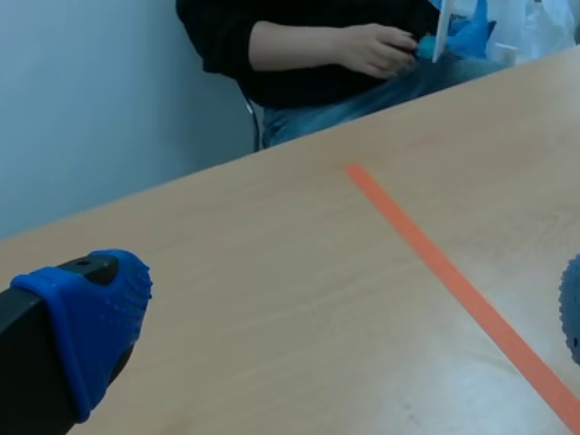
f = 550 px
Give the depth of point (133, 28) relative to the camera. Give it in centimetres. 96.2 centimetres.
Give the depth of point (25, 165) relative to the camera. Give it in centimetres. 93.9 centimetres.
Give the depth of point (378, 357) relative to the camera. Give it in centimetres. 41.5 centimetres.
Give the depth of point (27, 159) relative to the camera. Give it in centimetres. 93.8 centimetres.
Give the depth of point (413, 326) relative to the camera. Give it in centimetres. 43.2 centimetres.
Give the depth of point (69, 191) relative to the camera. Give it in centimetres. 100.5 centimetres.
